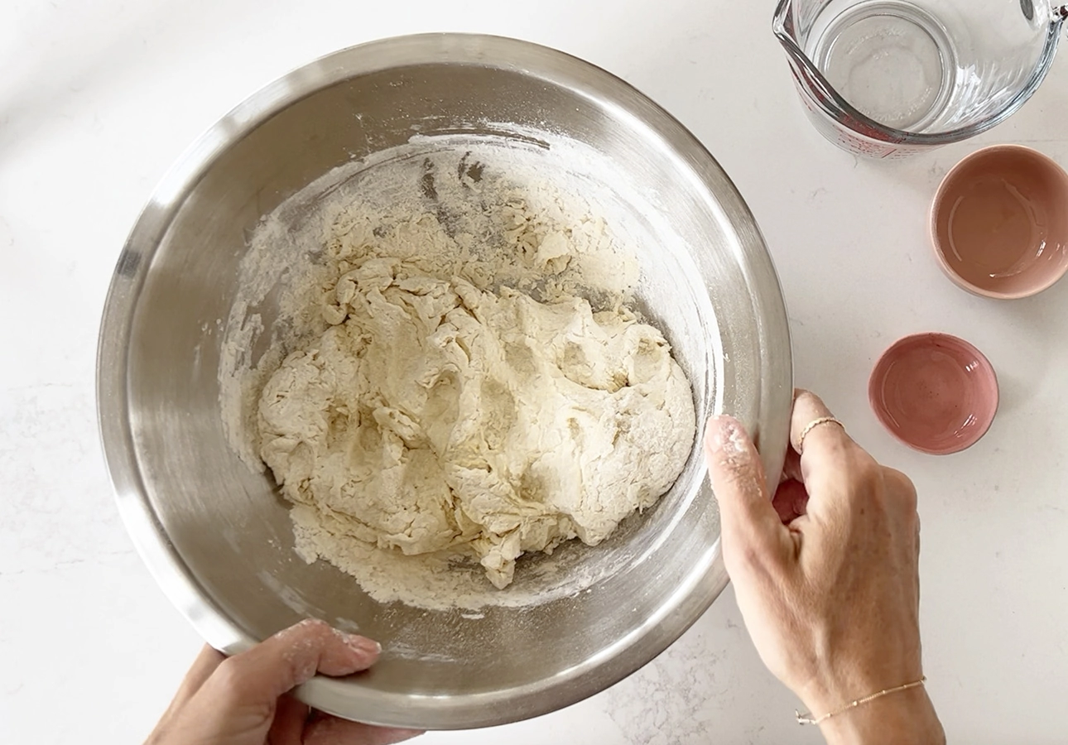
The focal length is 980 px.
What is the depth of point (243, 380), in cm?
46.1
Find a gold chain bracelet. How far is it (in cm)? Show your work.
Location: (854, 704)
Edges: (798, 723), (926, 679)
Apparent size = √((926 − 798)² + (723 − 679)²) = 135 px
Actual size ≈ 5.5 cm
Depth = focal length × actual size / apparent size = 980 × 5.5 / 135 = 39.9 cm
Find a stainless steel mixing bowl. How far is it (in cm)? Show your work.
Location: (242, 504)
Edges: (177, 605), (690, 136)
Apparent size = √((690 − 177)² + (605 − 136)²) = 695 px
Actual size ≈ 29.3 cm
Depth = focal length × actual size / apparent size = 980 × 29.3 / 695 = 41.3 cm
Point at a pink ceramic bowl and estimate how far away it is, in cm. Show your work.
Location: (935, 393)
Edges: (873, 369), (993, 415)
Apparent size = √((993 − 873)² + (415 − 369)²) = 129 px
Actual size ≈ 6.3 cm
Depth = focal length × actual size / apparent size = 980 × 6.3 / 129 = 47.9 cm
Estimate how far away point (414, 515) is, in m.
0.458
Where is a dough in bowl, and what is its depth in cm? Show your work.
Location: (474, 417)
Edges: (260, 408), (692, 427)
Apparent size = √((692 − 260)² + (427 − 408)²) = 432 px
Actual size ≈ 20.6 cm
Depth = focal length × actual size / apparent size = 980 × 20.6 / 432 = 46.7 cm
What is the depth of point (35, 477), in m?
0.499
